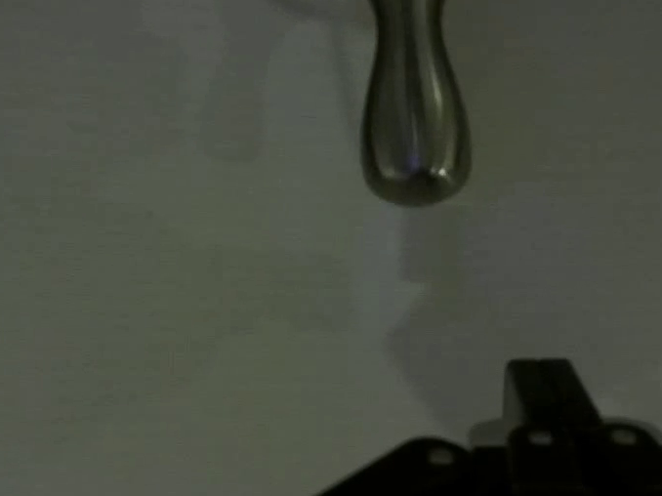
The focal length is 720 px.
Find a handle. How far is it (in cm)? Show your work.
Location: (416, 137)
Edge pixels: (367, 95), (460, 95)
Size in pixels = 460 − 367 = 93 px
Physical size ≈ 2.4 cm
Distance = focal length × physical size / size in pixels = 720 × 2.4 / 93 = 18.6 cm
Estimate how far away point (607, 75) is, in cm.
30.9
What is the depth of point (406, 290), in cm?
32.8
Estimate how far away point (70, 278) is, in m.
0.33
